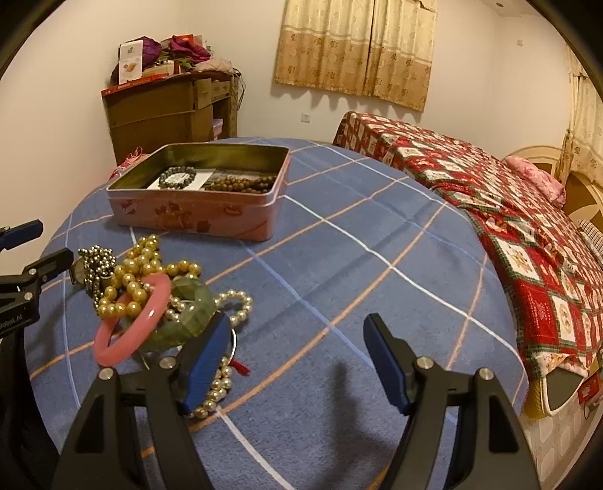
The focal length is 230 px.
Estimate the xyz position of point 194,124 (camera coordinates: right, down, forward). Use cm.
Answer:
(-53.1, -70.7, 100.4)

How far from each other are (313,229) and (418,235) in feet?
0.42

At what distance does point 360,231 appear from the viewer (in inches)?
9.54

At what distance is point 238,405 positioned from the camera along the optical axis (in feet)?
0.36

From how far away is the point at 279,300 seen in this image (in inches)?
6.68

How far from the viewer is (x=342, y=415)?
0.11 m

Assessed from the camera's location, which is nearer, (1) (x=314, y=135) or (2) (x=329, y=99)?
(2) (x=329, y=99)

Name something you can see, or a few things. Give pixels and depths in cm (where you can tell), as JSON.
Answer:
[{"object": "green bangle", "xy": [188, 313]}, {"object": "red patterned quilt", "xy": [508, 211]}, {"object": "pink tin", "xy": [196, 211], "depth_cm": 20.0}, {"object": "pink bangle", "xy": [128, 332]}]

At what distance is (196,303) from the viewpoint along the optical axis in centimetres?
12.4

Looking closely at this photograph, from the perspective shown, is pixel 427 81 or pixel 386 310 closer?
pixel 386 310

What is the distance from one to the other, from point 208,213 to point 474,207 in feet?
1.54

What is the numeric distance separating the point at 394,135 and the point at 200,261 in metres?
0.87

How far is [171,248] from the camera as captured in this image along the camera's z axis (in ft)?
0.66

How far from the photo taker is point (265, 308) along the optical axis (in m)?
0.16

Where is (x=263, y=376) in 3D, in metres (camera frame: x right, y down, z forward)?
(-0.019, 0.073, 0.127)

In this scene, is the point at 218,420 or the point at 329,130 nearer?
the point at 218,420

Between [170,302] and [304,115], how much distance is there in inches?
92.44

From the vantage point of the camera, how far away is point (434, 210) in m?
0.28
